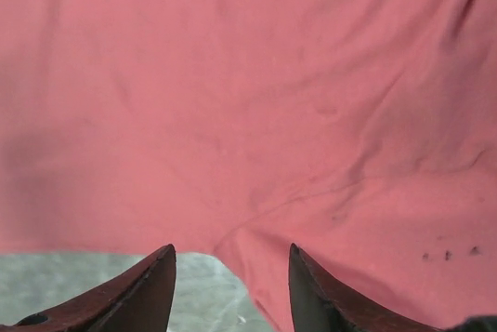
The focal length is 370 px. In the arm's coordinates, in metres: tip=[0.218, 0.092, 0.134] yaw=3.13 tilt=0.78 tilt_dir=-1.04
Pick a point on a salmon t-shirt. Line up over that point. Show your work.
Salmon t-shirt: at (230, 124)
Spot straight below the gripper: (321, 199)
Error right in the picture ~ -0.073 m
Error up in the picture ~ 0.053 m
Picture right, in the arm's axes = (cos(yaw), sin(yaw)) = (cos(3.13), sin(3.13)) = (-1.000, 0.012)
Picture up, in the arm's axes = (-sin(yaw), cos(yaw)) = (-0.012, -1.000)
Move = error right * picture right + error up * picture up = -0.073 * (-1.000, 0.012) + 0.053 * (-0.012, -1.000) = (0.072, -0.054) m
New position = tip + move = (0.218, 0.092) + (0.072, -0.054) = (0.290, 0.038) m
Distance to move = sqrt(0.072**2 + (-0.054)**2) = 0.090 m
Lined up already (within 0.02 m)? 0.090 >= 0.02, so no
